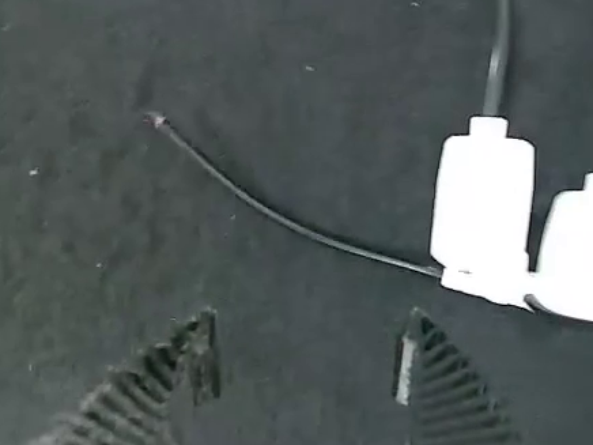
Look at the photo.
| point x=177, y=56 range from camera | 24.3 centimeters. |
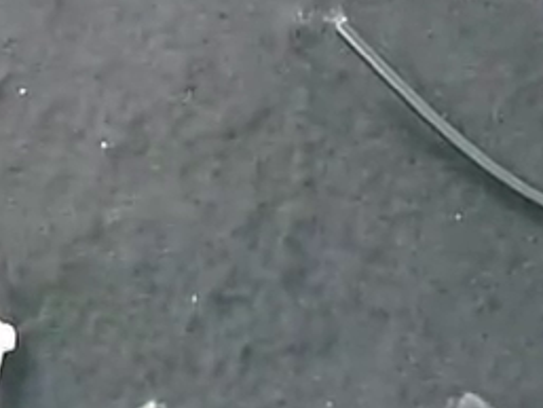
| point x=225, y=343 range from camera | 19.7 centimeters. |
